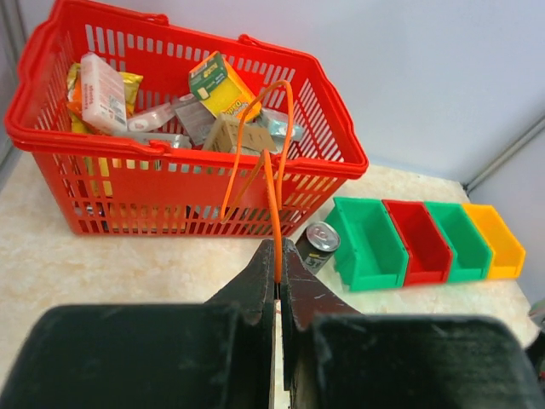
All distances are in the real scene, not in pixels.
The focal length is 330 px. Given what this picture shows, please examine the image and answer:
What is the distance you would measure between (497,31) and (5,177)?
0.973m

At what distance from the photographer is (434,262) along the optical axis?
2.334 feet

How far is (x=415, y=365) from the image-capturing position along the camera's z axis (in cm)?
3.0

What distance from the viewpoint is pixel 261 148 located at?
0.565 m

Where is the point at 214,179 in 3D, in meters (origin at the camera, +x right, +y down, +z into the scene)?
(-0.086, -0.035, 0.454)

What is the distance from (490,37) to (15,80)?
0.959 m

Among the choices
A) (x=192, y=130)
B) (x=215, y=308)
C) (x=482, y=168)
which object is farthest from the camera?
(x=482, y=168)

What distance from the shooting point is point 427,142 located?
2.989 feet

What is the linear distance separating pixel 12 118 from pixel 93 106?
0.165 m

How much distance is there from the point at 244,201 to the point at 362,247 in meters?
0.318

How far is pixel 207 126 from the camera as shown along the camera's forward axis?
2.172ft

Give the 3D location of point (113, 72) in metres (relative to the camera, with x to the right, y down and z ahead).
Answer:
(-0.271, -0.220, 0.546)

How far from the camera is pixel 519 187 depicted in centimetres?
91.9

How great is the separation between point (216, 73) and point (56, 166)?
0.975 ft

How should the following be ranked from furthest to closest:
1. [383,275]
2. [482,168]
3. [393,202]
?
[482,168], [393,202], [383,275]

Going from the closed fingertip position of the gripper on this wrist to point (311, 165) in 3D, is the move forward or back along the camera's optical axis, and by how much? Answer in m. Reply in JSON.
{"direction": "forward", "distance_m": 0.299}

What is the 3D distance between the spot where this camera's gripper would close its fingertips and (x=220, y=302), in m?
0.071

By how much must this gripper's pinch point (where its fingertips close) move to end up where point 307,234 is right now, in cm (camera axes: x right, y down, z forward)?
(4.5, 2.5, 34.4)

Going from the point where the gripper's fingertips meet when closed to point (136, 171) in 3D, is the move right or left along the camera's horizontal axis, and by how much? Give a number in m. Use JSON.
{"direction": "left", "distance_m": 0.176}

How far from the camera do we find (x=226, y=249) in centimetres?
60.4

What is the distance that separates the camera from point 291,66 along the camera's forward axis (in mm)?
658

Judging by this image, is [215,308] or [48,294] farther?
[48,294]

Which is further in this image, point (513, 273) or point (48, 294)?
point (513, 273)

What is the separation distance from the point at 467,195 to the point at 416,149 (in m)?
0.282

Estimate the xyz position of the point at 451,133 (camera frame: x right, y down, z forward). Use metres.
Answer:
(0.472, -0.194, 0.891)

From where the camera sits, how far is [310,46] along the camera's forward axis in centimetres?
67.3
